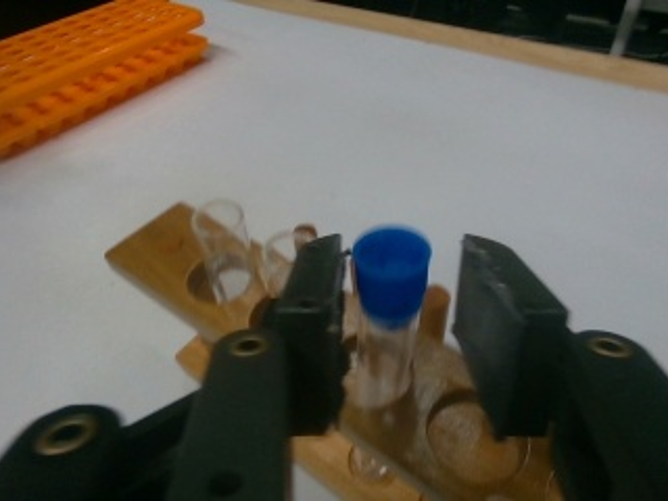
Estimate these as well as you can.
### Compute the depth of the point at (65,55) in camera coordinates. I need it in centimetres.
40.8 cm

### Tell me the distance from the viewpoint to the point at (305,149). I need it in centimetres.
35.0 cm

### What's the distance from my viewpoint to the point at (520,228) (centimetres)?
26.7 cm

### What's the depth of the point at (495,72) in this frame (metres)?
0.404 m

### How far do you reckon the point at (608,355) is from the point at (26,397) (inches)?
10.1 in

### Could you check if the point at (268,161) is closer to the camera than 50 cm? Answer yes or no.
yes

